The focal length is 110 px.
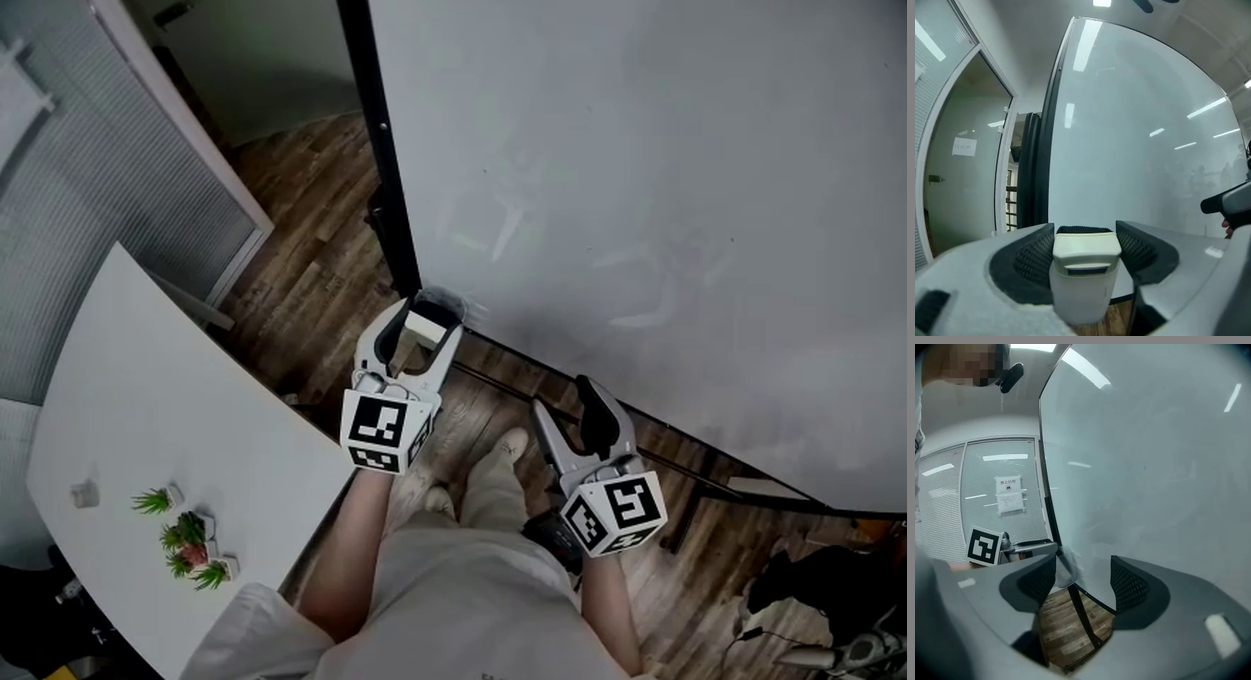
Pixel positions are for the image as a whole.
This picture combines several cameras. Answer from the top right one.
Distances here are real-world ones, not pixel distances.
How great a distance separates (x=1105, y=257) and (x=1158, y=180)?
0.15m

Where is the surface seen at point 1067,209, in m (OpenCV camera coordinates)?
(-0.020, 0.055, 0.136)

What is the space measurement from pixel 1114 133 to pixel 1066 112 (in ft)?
0.26

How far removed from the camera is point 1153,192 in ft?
0.51

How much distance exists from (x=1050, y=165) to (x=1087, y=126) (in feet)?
0.26

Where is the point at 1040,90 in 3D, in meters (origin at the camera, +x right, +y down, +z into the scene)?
(-0.709, -1.321, 1.561)

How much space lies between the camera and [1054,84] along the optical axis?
0.522 feet

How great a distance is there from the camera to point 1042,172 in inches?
5.36

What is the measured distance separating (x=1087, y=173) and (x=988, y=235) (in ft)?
5.51

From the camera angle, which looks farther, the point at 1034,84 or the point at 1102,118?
the point at 1034,84

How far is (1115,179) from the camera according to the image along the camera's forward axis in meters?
0.15

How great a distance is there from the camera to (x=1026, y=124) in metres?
0.14

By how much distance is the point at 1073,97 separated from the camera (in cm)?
16.1

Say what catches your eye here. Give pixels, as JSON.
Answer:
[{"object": "white eraser", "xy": [1087, 273]}]

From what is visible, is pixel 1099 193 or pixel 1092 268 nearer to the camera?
pixel 1092 268

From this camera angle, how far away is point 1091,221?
0.14m

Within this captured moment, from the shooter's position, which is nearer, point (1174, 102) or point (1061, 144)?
point (1061, 144)

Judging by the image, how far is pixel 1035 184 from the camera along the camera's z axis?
0.428 ft
